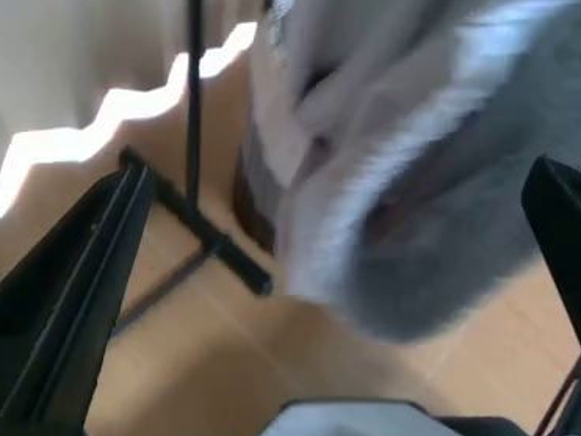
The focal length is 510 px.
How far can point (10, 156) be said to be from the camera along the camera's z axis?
813mm

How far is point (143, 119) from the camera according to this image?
974 millimetres

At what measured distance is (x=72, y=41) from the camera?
0.74 meters

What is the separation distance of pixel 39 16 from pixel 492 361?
88.8 cm

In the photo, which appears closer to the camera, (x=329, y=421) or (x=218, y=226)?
(x=329, y=421)

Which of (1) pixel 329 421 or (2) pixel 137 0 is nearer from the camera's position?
(1) pixel 329 421

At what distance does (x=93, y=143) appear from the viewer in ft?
3.03

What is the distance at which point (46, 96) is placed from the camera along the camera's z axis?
777 mm

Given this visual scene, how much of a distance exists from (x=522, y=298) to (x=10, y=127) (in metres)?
0.94

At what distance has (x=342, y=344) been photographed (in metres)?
0.85

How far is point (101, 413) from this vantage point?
2.386 feet

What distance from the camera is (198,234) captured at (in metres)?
0.87

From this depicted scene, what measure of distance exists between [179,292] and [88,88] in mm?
362

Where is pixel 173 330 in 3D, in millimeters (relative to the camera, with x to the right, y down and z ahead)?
(-182, 173, 804)

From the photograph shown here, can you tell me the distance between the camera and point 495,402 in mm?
860

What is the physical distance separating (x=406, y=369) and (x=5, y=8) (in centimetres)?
78.0

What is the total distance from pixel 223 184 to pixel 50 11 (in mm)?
388

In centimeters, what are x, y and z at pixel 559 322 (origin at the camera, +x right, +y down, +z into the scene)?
(51.7, 19.9, 97.4)

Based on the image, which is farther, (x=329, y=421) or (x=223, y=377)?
(x=223, y=377)

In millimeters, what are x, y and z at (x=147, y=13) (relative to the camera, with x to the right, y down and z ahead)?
(-226, -326, 804)

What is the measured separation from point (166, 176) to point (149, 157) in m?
0.06
